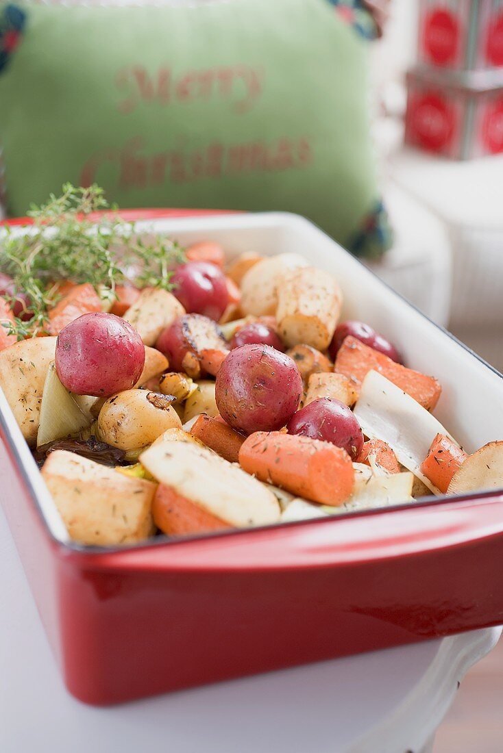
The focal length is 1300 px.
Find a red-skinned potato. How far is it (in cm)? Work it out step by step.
Pixel: (257, 389)
Endpoints: (242, 430), (272, 348)
Size in the image = √((272 − 242)² + (430 − 348)²) = 87 px
True size ≈ 3.9 cm
Distance from the camera = focal length × true size ÷ size in the image = 1300 × 3.9 ÷ 87 = 58.3 cm
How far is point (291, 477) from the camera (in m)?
0.53
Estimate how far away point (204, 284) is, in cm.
72.7
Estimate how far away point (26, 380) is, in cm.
60.3
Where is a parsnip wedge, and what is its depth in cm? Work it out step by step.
Pixel: (212, 483)
Endpoints: (145, 450), (278, 518)
Size in the image = √((278 − 145)² + (518 − 450)²) = 149 px
True size ≈ 5.9 cm
Distance from the camera = focal length × true size ÷ size in the image = 1300 × 5.9 ÷ 149 = 51.5 cm
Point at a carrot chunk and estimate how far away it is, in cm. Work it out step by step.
Pixel: (299, 466)
Endpoints: (242, 446), (352, 484)
Size in the image = √((352 − 242)² + (484 − 446)²) = 116 px
True size ≈ 4.8 cm
Distance from the camera = focal length × true size ÷ size in the image = 1300 × 4.8 ÷ 116 = 53.8 cm
